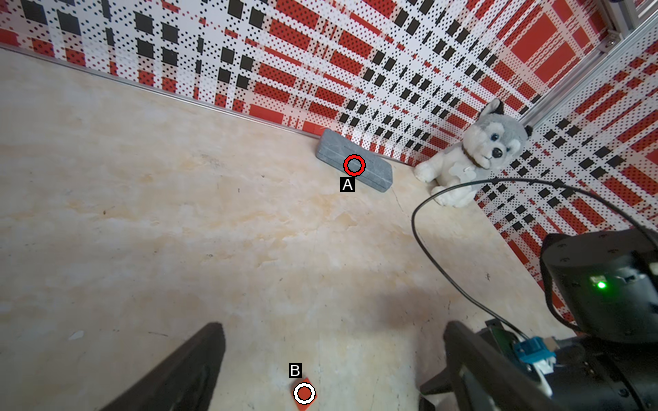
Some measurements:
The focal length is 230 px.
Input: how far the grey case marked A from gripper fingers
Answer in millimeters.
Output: 367 mm
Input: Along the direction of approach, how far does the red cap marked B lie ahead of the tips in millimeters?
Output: 48 mm
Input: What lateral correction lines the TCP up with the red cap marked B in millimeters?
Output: 25 mm to the left
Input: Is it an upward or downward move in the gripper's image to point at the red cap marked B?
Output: down
